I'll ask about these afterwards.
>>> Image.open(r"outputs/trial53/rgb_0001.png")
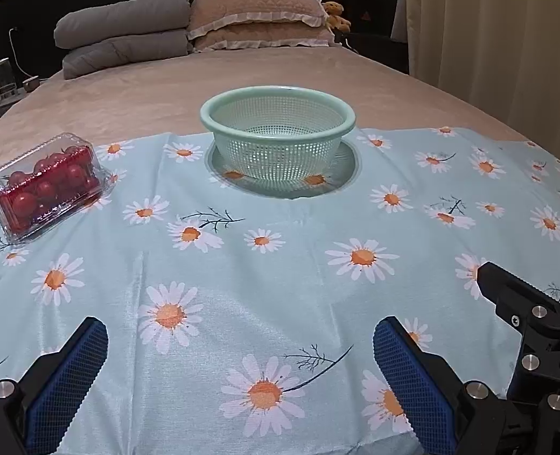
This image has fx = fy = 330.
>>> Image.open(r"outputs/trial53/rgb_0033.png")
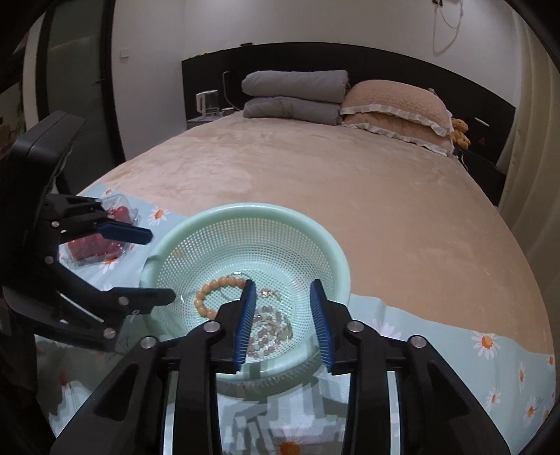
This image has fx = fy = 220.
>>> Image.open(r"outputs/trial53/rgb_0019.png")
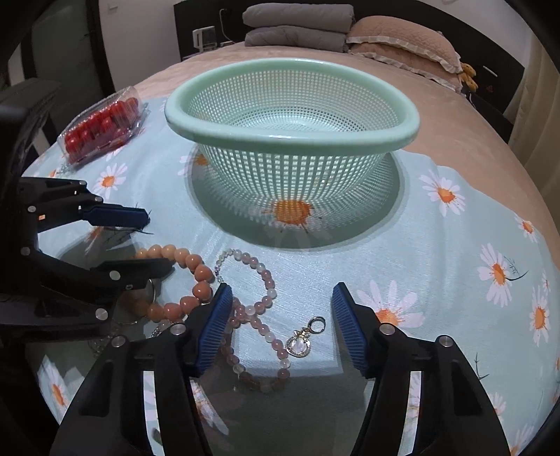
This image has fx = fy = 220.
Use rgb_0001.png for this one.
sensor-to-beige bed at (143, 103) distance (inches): 27.2
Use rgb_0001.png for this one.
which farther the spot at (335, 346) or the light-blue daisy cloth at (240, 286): light-blue daisy cloth at (240, 286)
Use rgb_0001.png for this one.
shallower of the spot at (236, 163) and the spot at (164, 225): spot at (164, 225)
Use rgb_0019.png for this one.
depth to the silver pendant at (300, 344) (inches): 4.3
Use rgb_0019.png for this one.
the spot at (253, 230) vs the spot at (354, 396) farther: spot at (253, 230)
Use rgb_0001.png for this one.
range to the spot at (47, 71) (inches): 55.8
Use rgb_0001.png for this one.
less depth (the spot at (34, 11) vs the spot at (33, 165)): spot at (33, 165)
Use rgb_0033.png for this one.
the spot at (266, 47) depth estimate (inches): 48.5
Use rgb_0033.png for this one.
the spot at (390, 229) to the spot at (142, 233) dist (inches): 15.1
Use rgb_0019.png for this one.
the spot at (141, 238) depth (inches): 5.8
